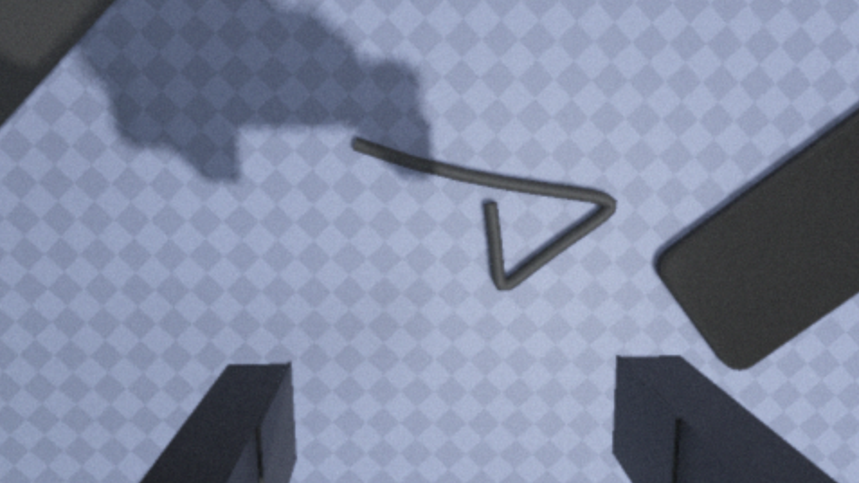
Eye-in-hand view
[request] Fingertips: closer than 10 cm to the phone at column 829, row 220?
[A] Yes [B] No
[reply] [B]
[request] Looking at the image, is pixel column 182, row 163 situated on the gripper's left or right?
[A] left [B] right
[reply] [A]
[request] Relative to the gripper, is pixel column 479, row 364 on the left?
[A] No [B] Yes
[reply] [A]
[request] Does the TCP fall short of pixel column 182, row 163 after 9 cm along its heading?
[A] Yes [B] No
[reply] [A]
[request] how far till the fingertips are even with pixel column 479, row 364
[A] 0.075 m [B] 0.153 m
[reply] [B]
